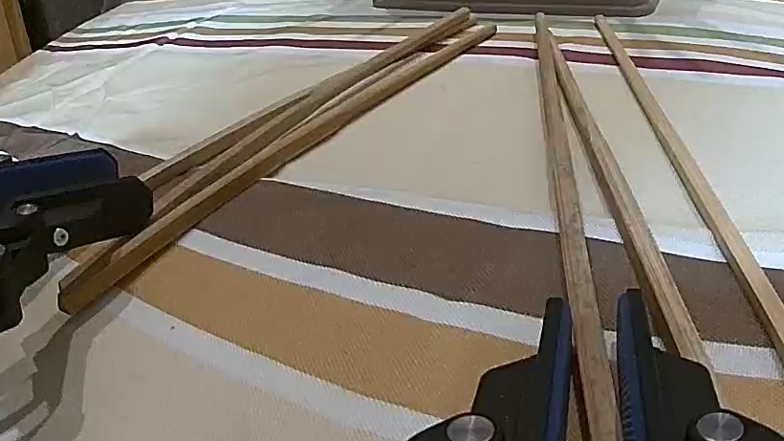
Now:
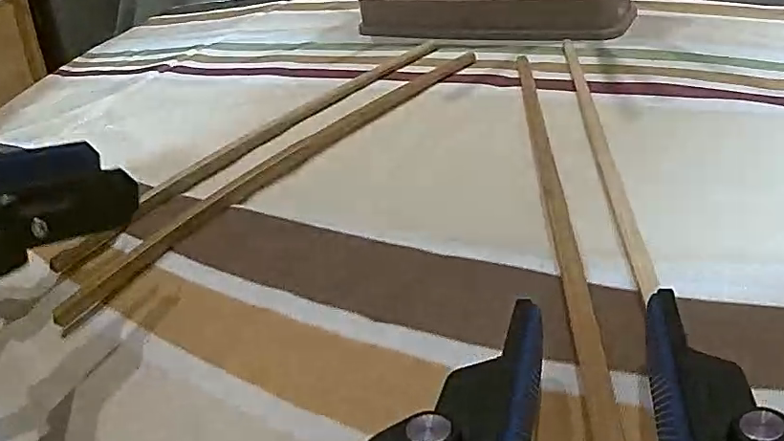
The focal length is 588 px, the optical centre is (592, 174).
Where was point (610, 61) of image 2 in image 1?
[646, 37]
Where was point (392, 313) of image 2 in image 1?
[462, 289]
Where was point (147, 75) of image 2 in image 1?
[145, 48]
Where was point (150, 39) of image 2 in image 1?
[146, 13]
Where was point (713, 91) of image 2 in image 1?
[754, 69]
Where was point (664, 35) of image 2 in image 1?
[695, 14]
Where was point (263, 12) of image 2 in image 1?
out of view
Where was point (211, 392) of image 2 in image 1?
[257, 383]
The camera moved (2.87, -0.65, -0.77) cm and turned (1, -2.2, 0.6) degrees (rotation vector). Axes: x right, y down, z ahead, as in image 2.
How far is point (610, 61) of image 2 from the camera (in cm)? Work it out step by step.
Match in image 1: (646, 37)
Lens distortion: small
With the camera's turn undone = (646, 37) rotated by (-1, 2.2, -0.6) degrees = (667, 47)
Shift in x = 667 - 610 = 57 px
Pixels from centre = 667 - 592 = 75 px
Depth = (focal length * move right - pixels from centre * move ahead) / shift = (588 * 2.87 - 75 * (-0.77)) / 57 = (1687.56 - (-57.75)) / 57 = 1745.31 / 57 = 30.6 cm
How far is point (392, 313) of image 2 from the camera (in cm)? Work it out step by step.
Match in image 1: (462, 289)
Lens distortion: too large to triangulate
Depth by eye: about 15.6 cm
